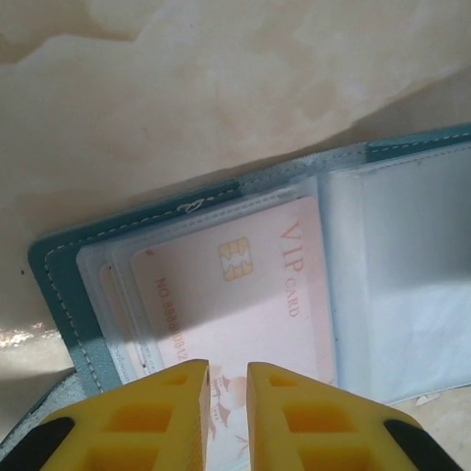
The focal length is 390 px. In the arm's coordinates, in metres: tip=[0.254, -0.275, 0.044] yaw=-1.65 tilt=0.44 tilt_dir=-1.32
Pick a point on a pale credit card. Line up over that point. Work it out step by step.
Pale credit card: at (234, 291)
Where the gripper would land: (200, 336)
Gap right in the picture ≈ 0.011 m
Gap up in the picture ≈ 0.013 m
Picture right, in the arm's axes = (cos(yaw), sin(yaw)) = (cos(-1.65), sin(-1.65)) = (-0.079, -0.997)
Picture up, in the arm's axes = (-sin(yaw), cos(yaw)) = (0.997, -0.079)
Move = gap right · picture right + gap up · picture up = 0.011 · (-0.079, -0.997) + 0.013 · (0.997, -0.079) = (0.012, -0.012) m
Target = tip + move = (0.254, -0.275) + (0.012, -0.012) = (0.266, -0.287) m
Length of the move = √(0.012² + (-0.012)²) = 0.017 m
Lined up before moving (within 0.02 m)? 0.017 < 0.02, so yes
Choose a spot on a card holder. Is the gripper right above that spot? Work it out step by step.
Card holder: at (427, 245)
Where the gripper would land: (200, 336)
Gap right in the picture ≈ 0.073 m
Gap up in the picture ≈ 0.022 m
Picture right, in the arm's axes = (cos(yaw), sin(yaw)) = (cos(-1.65), sin(-1.65)) = (-0.079, -0.997)
Picture up, in the arm's axes = (-sin(yaw), cos(yaw)) = (0.997, -0.079)
Move = gap right · picture right + gap up · picture up = 0.073 · (-0.079, -0.997) + 0.022 · (0.997, -0.079) = (0.016, -0.075) m
Target = tip + move = (0.254, -0.275) + (0.016, -0.075) = (0.270, -0.350) m
Length of the move = √(0.016² + (-0.075)²) = 0.077 m
Lined up (within 0.02 m)? 0.077 ≥ 0.02, so no
